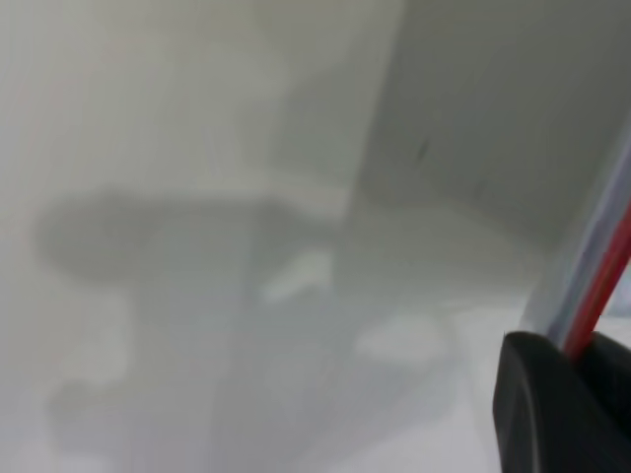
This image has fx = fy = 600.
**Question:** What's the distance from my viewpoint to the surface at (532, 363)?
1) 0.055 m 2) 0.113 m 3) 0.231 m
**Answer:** 2) 0.113 m

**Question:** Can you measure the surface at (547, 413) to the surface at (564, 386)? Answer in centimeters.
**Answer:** 1.0 cm

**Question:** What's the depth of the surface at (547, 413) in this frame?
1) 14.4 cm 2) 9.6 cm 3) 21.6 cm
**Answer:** 2) 9.6 cm

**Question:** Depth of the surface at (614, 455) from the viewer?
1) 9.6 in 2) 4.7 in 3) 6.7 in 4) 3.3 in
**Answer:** 4) 3.3 in

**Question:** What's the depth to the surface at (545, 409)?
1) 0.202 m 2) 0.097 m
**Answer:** 2) 0.097 m

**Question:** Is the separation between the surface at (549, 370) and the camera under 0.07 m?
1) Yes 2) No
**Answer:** 2) No

